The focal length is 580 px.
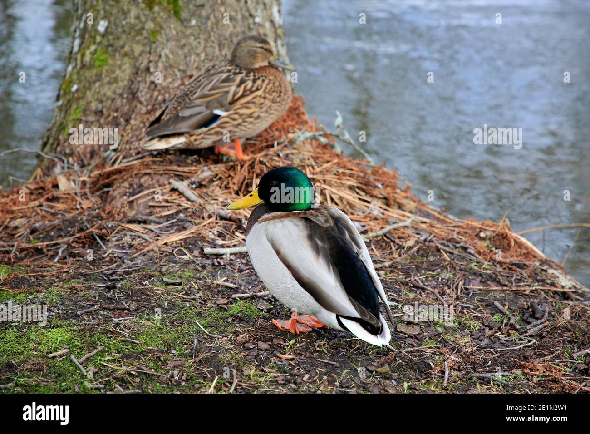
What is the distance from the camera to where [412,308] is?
3.28 metres

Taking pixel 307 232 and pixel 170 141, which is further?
pixel 170 141

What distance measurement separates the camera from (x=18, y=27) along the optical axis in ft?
29.5

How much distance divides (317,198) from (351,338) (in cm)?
146

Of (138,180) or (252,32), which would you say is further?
(252,32)

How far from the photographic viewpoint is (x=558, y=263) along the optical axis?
4207mm

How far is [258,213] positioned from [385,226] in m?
1.33

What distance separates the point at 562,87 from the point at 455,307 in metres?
5.53

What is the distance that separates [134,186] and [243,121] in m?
0.93

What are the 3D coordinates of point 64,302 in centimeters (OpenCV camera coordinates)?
(-121, 45, 307)

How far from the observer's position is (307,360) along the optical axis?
2793 millimetres

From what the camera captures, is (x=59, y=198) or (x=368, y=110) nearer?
(x=59, y=198)

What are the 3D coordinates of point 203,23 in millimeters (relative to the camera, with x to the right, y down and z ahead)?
(-754, -1593, 4816)

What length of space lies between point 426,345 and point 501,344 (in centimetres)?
41

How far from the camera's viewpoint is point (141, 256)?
11.7ft

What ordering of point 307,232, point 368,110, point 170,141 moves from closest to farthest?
point 307,232, point 170,141, point 368,110

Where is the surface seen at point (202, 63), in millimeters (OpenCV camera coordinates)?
(-769, -1279, 4863)

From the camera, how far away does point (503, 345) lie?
302cm

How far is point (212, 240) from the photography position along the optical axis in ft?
12.4

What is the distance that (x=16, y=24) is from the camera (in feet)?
29.9

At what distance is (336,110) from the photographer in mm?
7059

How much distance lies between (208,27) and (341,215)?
102 inches

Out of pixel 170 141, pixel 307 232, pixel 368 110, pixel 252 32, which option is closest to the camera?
pixel 307 232
